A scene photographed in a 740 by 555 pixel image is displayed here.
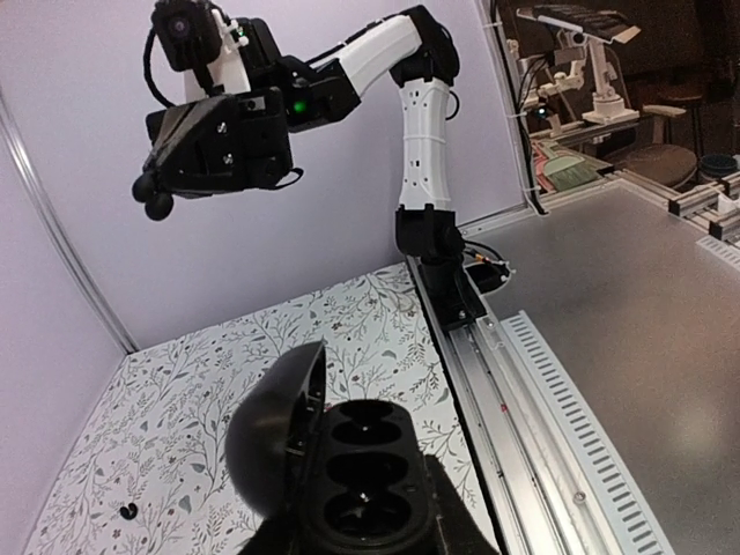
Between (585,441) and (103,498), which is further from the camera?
(103,498)

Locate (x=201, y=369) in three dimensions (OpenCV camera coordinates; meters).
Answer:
(-0.305, 0.180, 0.674)

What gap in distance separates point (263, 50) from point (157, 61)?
0.476 meters

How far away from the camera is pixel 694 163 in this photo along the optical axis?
1.340m

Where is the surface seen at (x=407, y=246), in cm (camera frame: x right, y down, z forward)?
(5.9, -3.6, 55.8)

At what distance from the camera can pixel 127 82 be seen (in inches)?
24.56

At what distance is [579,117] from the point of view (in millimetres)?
1164

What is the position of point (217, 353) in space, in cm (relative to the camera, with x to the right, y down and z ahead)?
(-28.2, 15.4, 70.4)

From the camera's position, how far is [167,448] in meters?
0.509

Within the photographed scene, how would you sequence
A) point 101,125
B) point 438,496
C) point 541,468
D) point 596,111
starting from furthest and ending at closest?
point 596,111 > point 101,125 > point 541,468 > point 438,496

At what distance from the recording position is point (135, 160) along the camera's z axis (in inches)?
27.41

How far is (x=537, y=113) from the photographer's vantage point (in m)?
1.053

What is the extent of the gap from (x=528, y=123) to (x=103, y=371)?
1.080m

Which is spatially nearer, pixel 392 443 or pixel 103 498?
pixel 392 443

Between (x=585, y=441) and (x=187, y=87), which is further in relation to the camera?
(x=585, y=441)

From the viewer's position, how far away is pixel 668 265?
0.475m

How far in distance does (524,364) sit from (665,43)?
3.839 meters

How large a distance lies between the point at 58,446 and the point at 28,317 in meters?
0.267

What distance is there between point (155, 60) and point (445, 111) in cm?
55.4

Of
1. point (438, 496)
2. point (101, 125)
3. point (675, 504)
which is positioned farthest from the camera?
point (101, 125)

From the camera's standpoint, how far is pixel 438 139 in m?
0.524

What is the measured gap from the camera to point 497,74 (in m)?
0.665

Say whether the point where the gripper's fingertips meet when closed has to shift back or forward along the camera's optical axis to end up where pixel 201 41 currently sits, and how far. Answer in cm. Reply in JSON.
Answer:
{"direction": "forward", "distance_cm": 11.2}

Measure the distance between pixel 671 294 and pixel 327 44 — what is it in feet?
2.255

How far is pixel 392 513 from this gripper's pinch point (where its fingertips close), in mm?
30

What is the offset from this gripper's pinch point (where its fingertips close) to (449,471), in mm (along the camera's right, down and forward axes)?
(83, 148, 262)

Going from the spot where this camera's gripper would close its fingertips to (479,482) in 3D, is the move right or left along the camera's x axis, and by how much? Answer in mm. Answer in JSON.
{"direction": "right", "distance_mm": 109}
